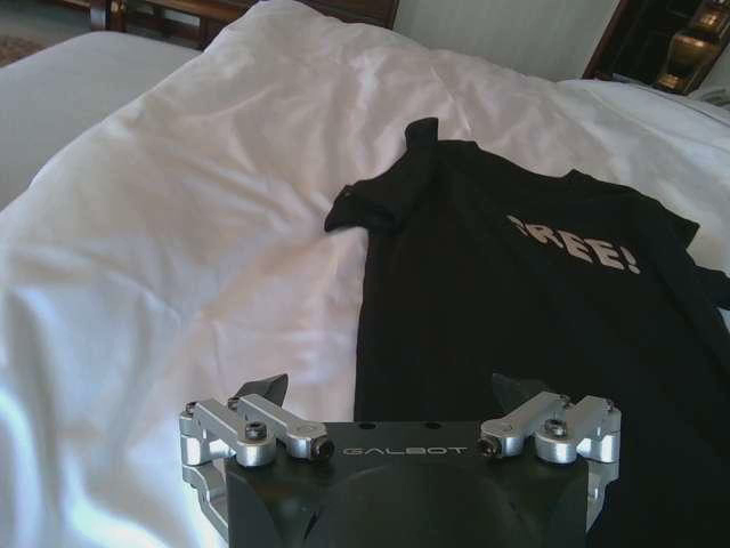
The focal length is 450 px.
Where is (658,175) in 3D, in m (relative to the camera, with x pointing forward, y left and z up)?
(0.844, -0.552, 0.198)

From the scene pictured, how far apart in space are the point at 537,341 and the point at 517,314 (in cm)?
2.9

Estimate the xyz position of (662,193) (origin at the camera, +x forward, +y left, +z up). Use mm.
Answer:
(777, -514, 150)

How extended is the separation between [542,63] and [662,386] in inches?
141.32

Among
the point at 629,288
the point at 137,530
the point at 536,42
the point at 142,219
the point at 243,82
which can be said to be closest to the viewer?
the point at 137,530

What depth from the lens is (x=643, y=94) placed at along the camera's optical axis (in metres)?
1.320

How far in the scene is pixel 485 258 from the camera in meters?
0.426

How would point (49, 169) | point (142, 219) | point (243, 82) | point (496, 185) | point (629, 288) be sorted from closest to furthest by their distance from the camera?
point (142, 219)
point (49, 169)
point (629, 288)
point (496, 185)
point (243, 82)

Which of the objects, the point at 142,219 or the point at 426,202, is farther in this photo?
the point at 426,202

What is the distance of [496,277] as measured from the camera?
0.407m

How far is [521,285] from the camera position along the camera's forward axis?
41.0cm

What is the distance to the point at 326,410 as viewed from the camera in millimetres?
274

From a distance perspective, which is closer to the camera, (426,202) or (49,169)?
(49,169)

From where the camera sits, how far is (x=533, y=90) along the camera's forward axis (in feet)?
3.995

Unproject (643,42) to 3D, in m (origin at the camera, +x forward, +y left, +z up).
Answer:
(3.009, -1.869, 1.599)

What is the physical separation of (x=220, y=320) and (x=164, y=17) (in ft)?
11.240

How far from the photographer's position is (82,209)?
0.301 m

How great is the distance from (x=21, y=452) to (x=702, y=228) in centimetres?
84.0

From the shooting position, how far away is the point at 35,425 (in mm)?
215

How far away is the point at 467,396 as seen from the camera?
0.978 ft

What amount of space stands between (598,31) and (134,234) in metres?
3.866

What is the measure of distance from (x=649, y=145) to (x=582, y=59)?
113.69 inches
